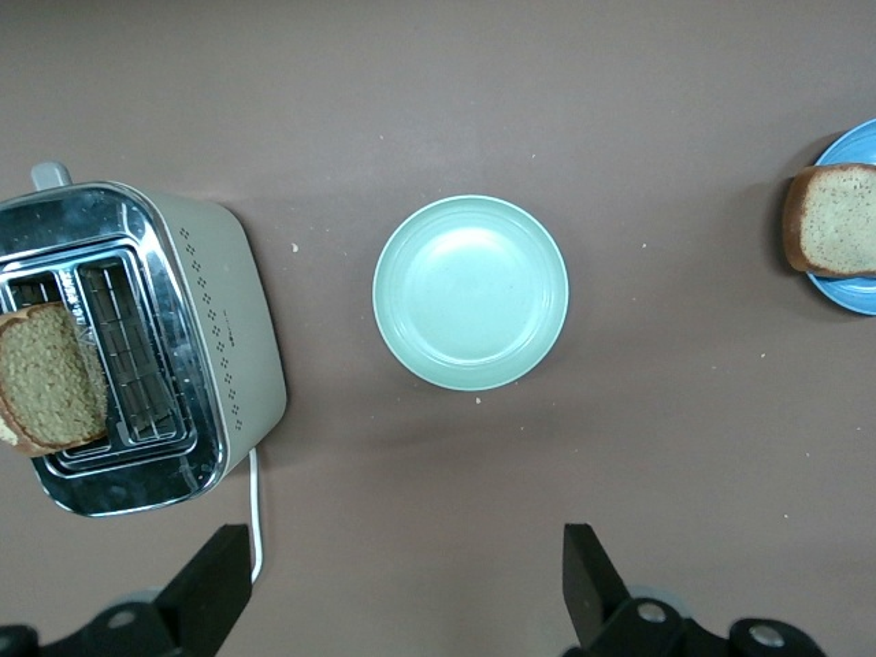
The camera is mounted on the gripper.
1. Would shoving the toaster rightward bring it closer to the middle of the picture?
yes
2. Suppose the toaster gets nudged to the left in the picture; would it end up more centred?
no
